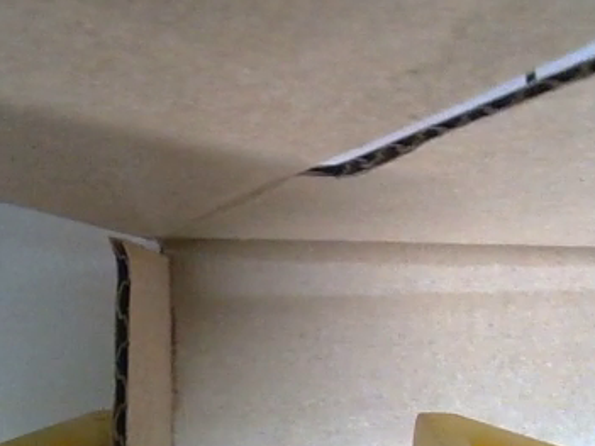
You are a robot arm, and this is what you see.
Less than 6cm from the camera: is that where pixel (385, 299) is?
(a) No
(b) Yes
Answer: a
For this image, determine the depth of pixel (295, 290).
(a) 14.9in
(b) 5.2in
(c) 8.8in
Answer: b
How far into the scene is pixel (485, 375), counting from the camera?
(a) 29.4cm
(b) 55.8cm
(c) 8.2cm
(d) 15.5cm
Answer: d
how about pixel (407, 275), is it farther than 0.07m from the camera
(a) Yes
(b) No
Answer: a
